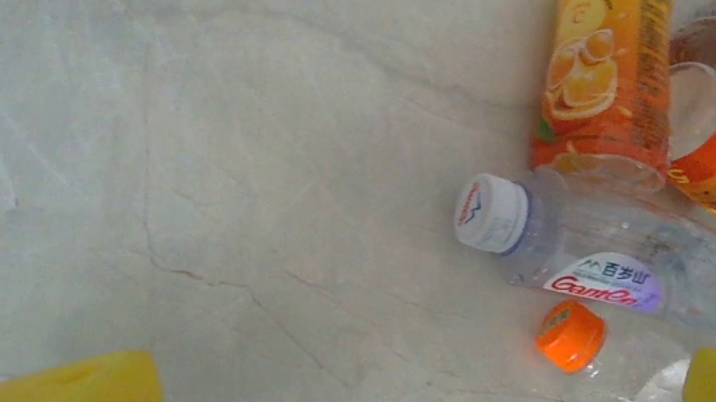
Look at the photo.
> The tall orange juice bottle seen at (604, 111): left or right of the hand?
Right, I think.
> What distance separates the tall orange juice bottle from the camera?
It's roughly 9.0 in from the lens.
